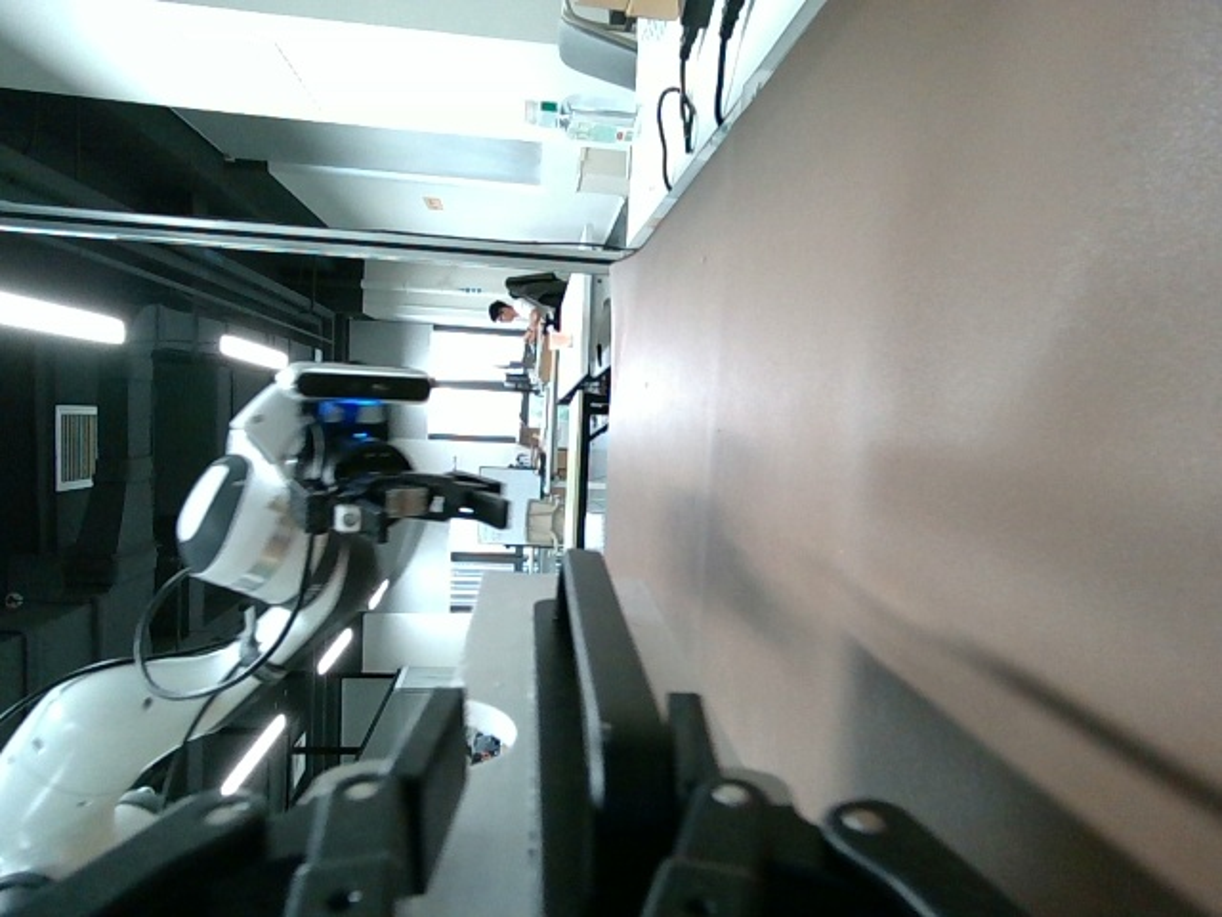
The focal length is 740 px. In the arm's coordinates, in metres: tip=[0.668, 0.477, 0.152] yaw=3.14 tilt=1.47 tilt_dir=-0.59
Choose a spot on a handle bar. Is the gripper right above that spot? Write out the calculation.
Handle bar: at (592, 726)
Going straight down, the gripper lands at: (1165, 728)
Gap right in the picture ~ 0.019 m (measured parallel to the ground, though from here the point appears left of the landing spot)
Gap up in the picture ~ -0.002 m
Picture right, in the arm's axes = (cos(yaw), sin(yaw)) = (cos(3.14), sin(3.14)) = (-1.000, 0.002)
Picture up, in the arm's axes = (-sin(yaw), cos(yaw)) = (-0.002, -1.000)
Move = gap right * picture right + gap up * picture up = 0.019 * (-1.000, 0.002) + (-0.002) * (-0.002, -1.000) = (-0.019, 0.002) m
Goal = tip + move = (0.668, 0.477) + (-0.019, 0.002) = (0.649, 0.479) m
Distance to move = sqrt((-0.019)**2 + 0.002**2) = 0.019 m
Lined up (within 0.02 m)? 0.019 < 0.02, so yes
